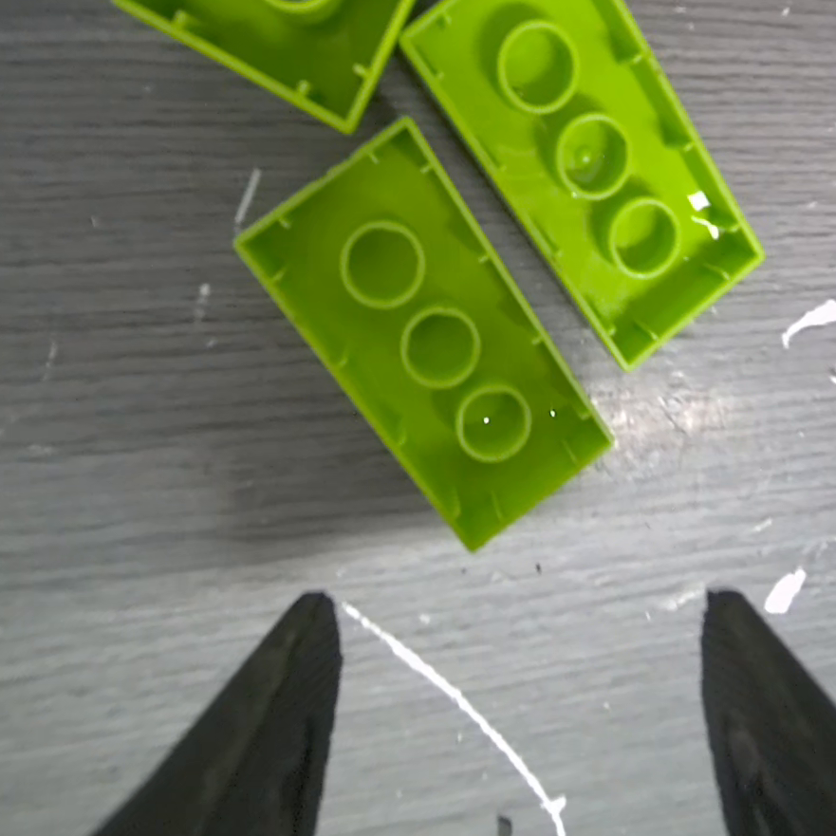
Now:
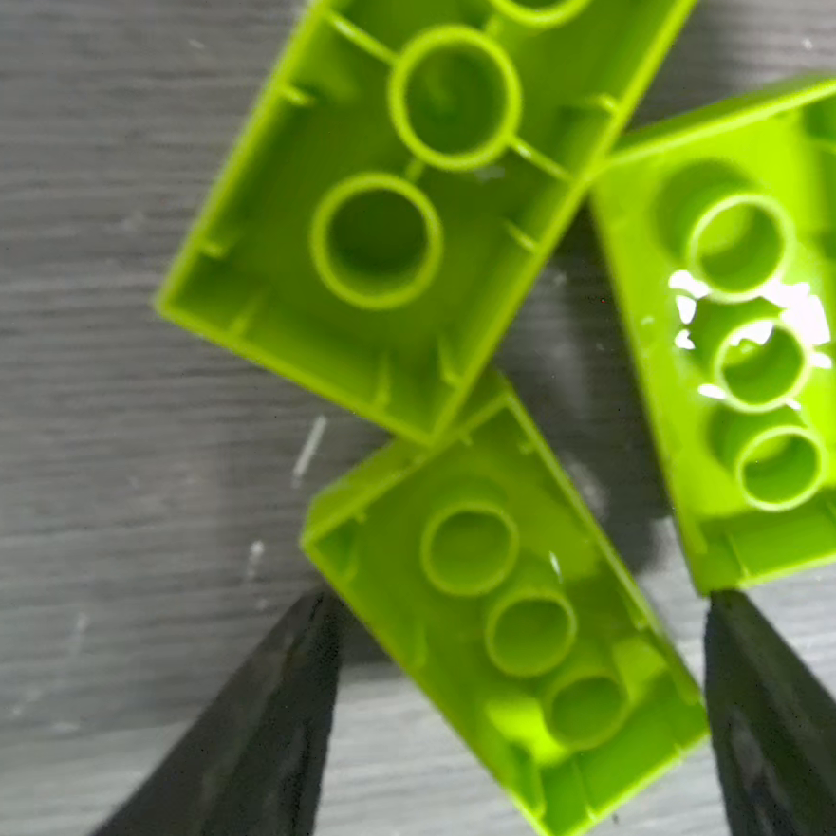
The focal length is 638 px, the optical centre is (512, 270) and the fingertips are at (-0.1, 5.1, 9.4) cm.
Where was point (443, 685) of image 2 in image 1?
[366, 390]
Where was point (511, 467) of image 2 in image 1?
[415, 190]
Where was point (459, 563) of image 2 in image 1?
[374, 281]
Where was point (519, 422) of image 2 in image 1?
[417, 143]
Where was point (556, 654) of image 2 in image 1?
[464, 369]
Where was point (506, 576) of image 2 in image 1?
[416, 293]
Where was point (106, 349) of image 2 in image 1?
[67, 98]
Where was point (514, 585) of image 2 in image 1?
[424, 303]
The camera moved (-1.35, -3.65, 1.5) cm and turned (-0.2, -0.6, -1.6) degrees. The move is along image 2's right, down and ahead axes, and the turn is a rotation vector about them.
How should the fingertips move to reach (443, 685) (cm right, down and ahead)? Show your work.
In image 1: (366, 390)
Lens distortion: small
With the camera's turn undone = (366, 390) rotated by (0.2, 0.6, 1.6) degrees = (370, 383)
Disparity in y = 383 − 685 = -302 px
Pixels from centre = 383 − 270 = 113 px
Depth = (focal length × move down − pixels from centre × move ahead) ÷ disparity = (638 × (-3.65) − 113 × 1.5) ÷ (-302) = (-2328.7 − 169.5) ÷ (-302) = -2498.2 ÷ (-302) = 8.3 cm
Right of the camera ≈ -0.9 cm
Down from the camera ≈ 5.1 cm
From the fingertips = (right, down, depth) − fingertips = (-0.9, 5.1, 8.3) − (-0.1, 5.1, 9.4) = (-0.8, 0.0, -1.1) cm
Between the fingers? yes
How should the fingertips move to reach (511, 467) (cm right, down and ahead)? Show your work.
In image 1: (415, 190)
Lens distortion: small
With the camera's turn undone = (415, 190) rotated by (0.2, 0.6, 1.6) degrees = (424, 185)
Disparity in y = 185 − 467 = -282 px
Pixels from centre = 185 − 270 = -85 px
Depth = (focal length × move down − pixels from centre × move ahead) ÷ disparity = (638 × (-3.65) − (-85) × 1.5) ÷ (-282) = (-2328.7 − (-127.5)) ÷ (-282) = -2201.2 ÷ (-282) = 7.8 cm
Right of the camera = (x − centre x) × depth ÷ focal length = (511 − 512) × 7.8 ÷ 638 = 0.0 cm
Down from the camera = (y − centre y) × depth ÷ focal length = (467 − 270) × 7.8 ÷ 638 = 2.4 cm
From the fingertips = (right, down, depth) − fingertips = (0.0, 2.4, 7.8) − (-0.1, 5.1, 9.4) = (0.1, -2.7, -1.6) cm
Between the fingers? no
